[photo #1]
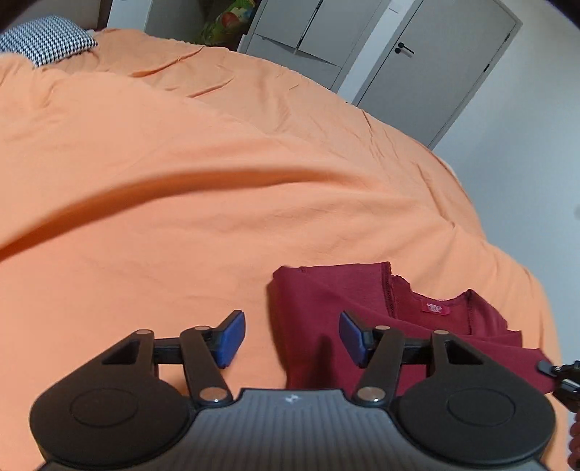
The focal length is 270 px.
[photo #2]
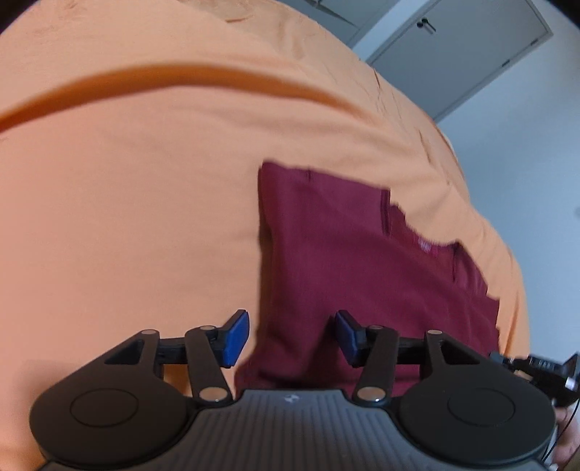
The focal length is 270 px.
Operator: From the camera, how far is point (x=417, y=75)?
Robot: 72.5 inches
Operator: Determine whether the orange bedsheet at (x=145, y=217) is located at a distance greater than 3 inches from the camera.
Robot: Yes
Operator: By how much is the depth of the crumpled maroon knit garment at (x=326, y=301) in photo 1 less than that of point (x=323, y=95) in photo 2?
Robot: 3.8 inches
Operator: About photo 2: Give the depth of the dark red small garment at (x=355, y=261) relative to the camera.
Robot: 8.5 inches
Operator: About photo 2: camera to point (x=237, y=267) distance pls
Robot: 6.3 inches
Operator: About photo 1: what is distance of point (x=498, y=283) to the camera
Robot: 15.0 inches
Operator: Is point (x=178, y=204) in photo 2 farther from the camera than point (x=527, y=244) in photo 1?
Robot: No
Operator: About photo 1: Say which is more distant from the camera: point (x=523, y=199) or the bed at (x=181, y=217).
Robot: Point (x=523, y=199)
